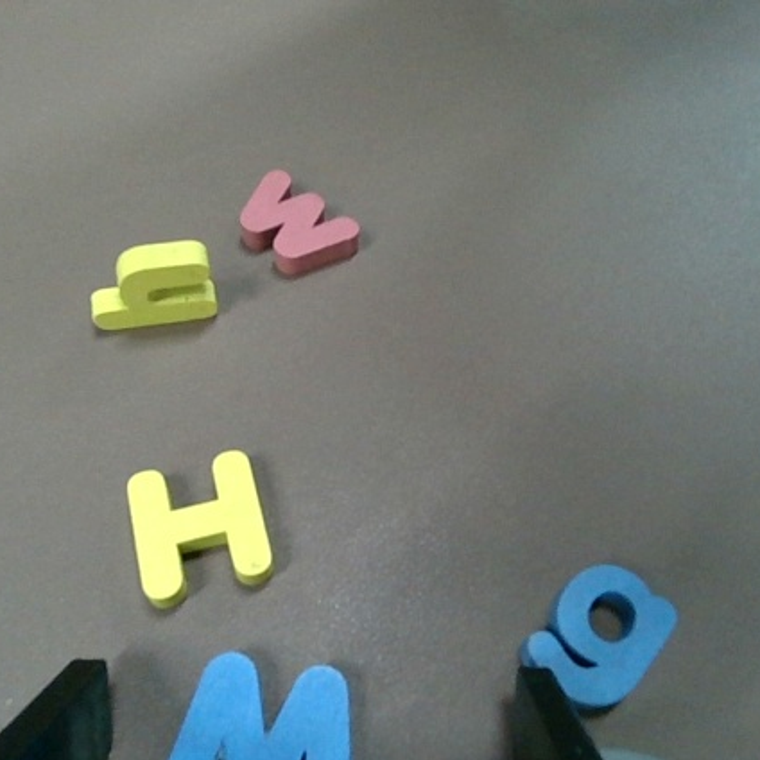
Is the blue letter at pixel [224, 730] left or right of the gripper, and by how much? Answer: Left 0.016 m.
